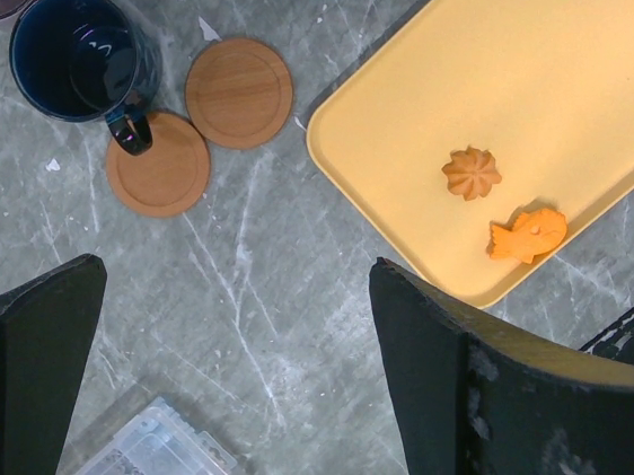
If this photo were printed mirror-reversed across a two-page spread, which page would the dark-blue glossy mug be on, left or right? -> right
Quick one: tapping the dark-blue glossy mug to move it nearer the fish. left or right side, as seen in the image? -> left
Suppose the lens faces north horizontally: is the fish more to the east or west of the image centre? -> east
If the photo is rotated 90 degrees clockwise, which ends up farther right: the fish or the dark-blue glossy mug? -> the dark-blue glossy mug
